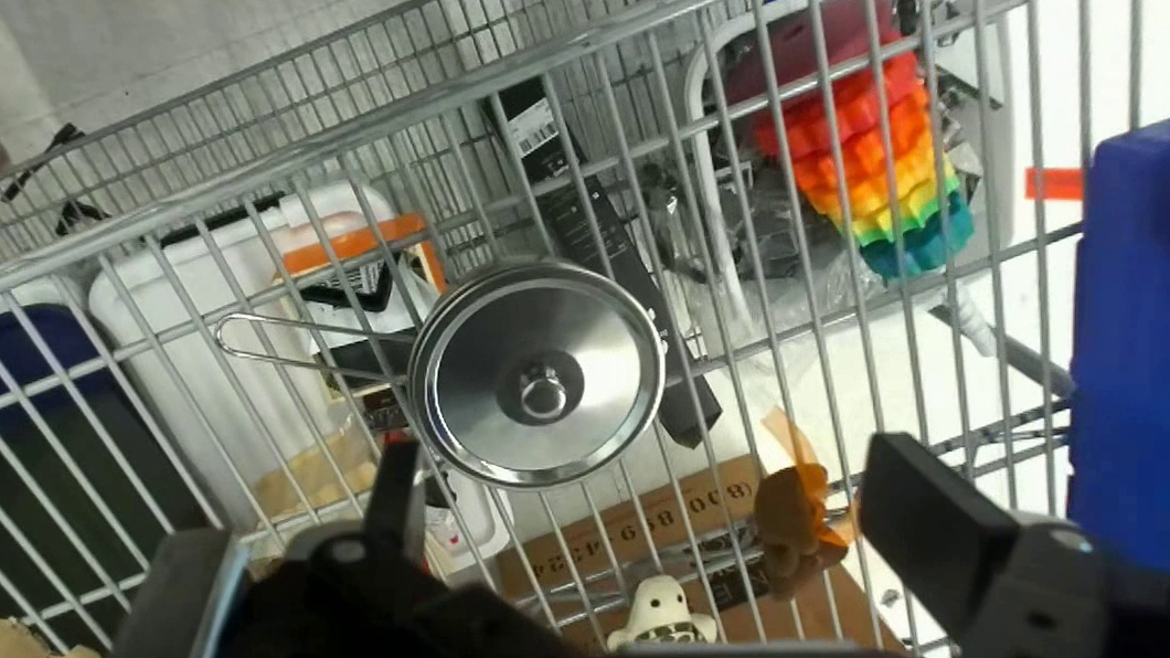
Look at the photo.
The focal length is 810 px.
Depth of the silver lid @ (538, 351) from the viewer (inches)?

12.1 inches

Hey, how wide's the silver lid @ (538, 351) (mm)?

96 millimetres

